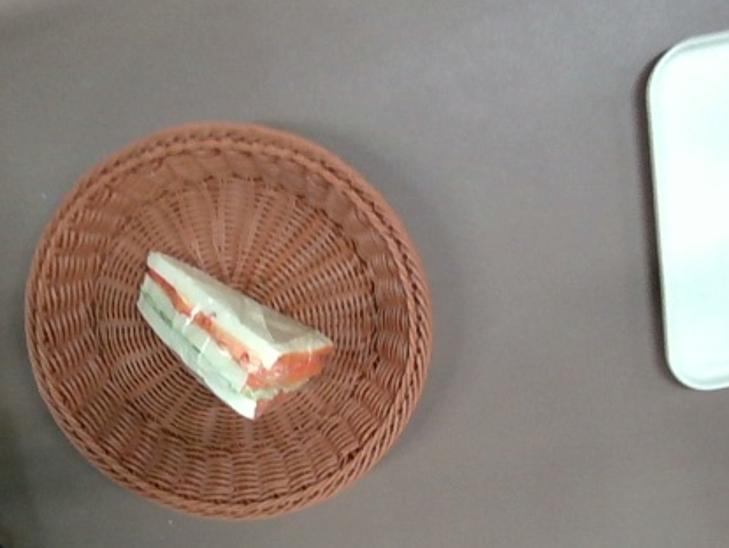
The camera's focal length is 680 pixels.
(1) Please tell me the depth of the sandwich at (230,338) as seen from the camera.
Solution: 460 millimetres
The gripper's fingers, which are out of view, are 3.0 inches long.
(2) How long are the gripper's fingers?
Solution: The gripper's fingers are 3.0 inches long.
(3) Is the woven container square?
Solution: No, the woven container is round.
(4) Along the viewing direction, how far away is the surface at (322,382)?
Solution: 535 millimetres
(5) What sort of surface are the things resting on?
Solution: A plain grey-brown surface
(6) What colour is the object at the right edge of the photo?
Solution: White
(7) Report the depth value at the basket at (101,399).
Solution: 515 millimetres
